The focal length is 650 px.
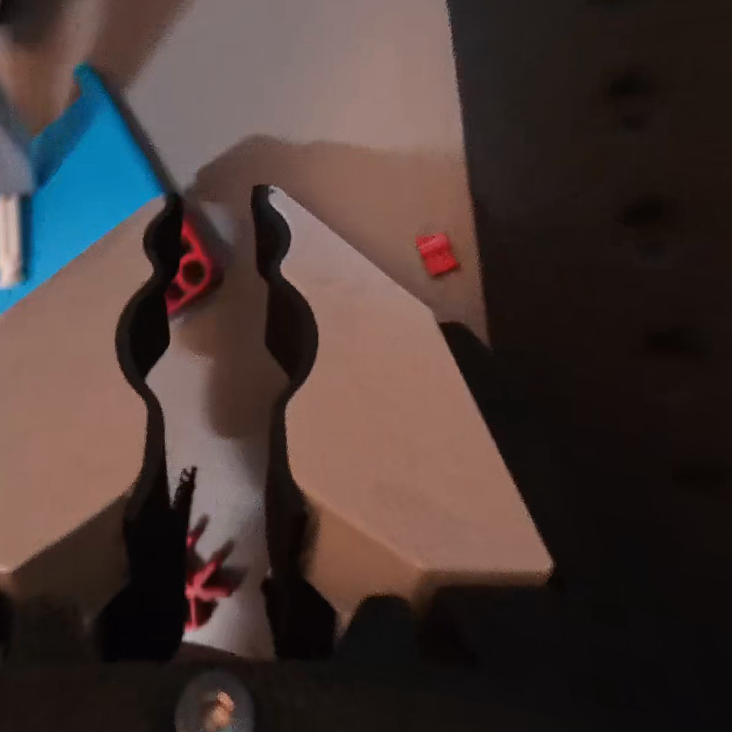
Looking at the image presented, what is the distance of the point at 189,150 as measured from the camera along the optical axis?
15.0 cm

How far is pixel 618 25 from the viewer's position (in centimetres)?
11.6

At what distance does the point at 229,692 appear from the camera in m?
0.055

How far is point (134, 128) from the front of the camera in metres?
0.152

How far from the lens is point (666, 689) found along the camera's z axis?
0.218 ft

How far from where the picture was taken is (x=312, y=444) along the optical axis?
0.257 feet

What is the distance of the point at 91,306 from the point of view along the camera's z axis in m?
0.090

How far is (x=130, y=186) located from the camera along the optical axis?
0.147 m
